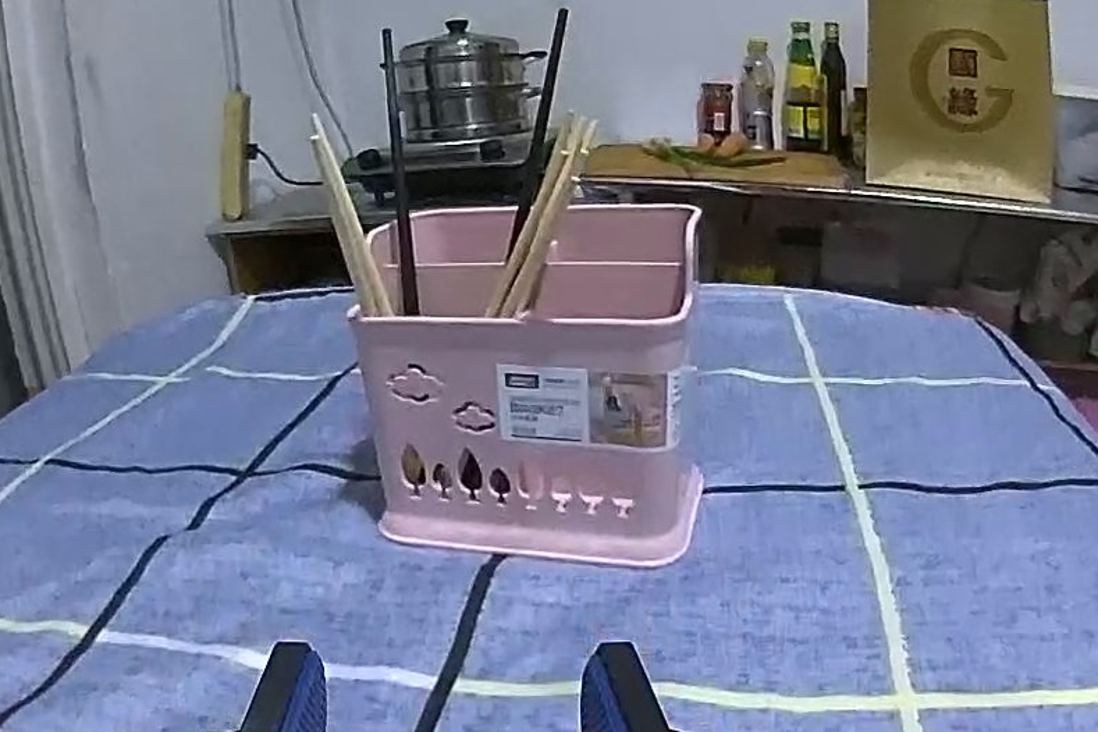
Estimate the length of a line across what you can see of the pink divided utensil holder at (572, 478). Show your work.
True span ≈ 13.8 cm
Edges: (365, 388), (683, 384)
Span in pixels = √((683 − 365)² + (388 − 384)²) = 318 px
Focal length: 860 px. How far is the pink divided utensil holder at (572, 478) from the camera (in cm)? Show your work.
Distance from the camera = focal length × true span / span in pixels = 860 × 13.8 / 318 = 37.3 cm
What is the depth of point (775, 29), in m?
1.428
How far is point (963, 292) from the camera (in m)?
1.381
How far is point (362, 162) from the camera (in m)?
1.393
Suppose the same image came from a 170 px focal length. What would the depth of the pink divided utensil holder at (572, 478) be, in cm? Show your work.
Distance from the camera = focal length × true span / span in pixels = 170 × 13.8 / 318 = 7.4 cm
